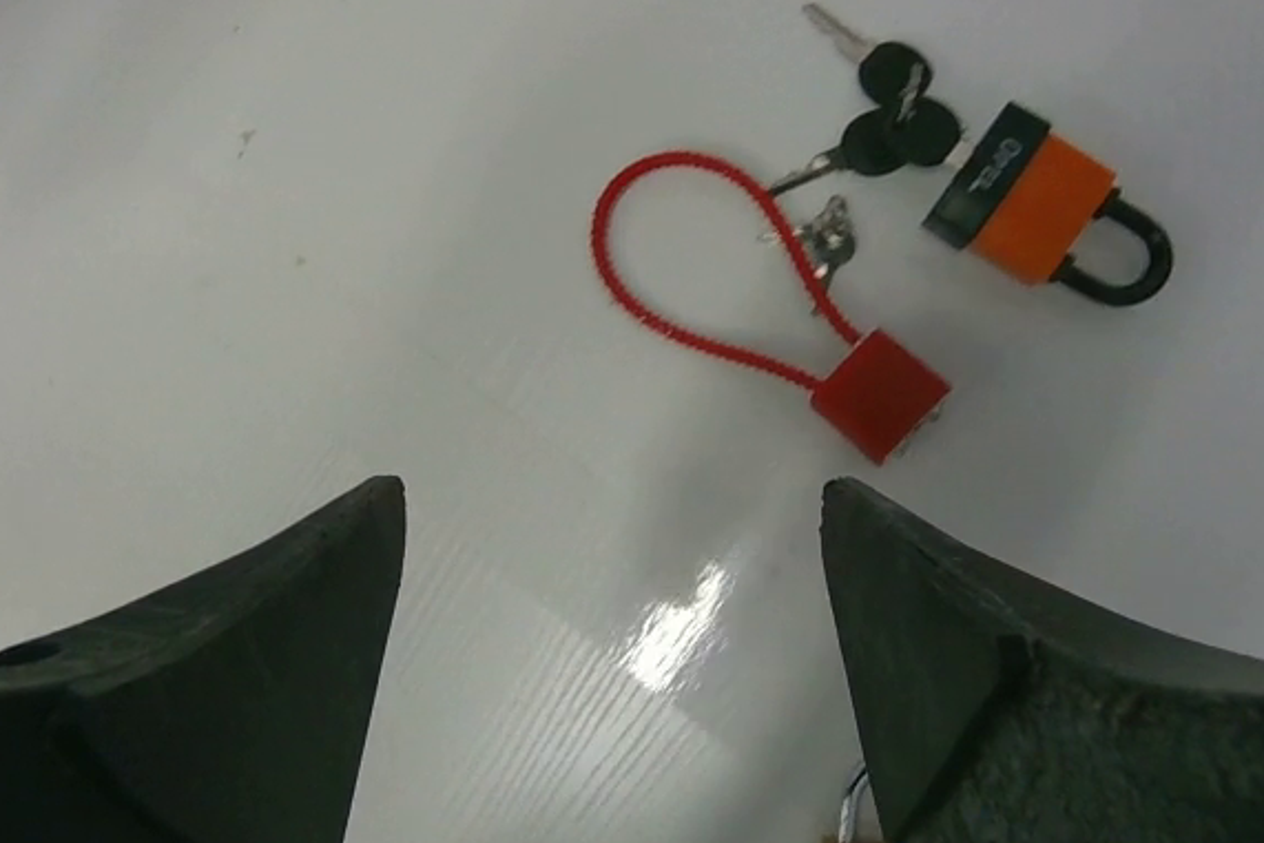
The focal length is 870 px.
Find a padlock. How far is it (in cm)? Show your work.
Location: (1023, 198)
Edges: (965, 160), (1158, 289)
Size in the image = √((1158 − 965)² + (289 − 160)²) = 232 px
Real size ≈ 7.3 cm
Depth = focal length × real size ÷ size in the image = 870 × 7.3 ÷ 232 = 27.4 cm
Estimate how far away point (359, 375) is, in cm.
33.3
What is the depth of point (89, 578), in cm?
34.9
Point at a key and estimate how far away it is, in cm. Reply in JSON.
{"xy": [897, 76], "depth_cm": 29.7}
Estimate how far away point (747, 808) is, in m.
0.286
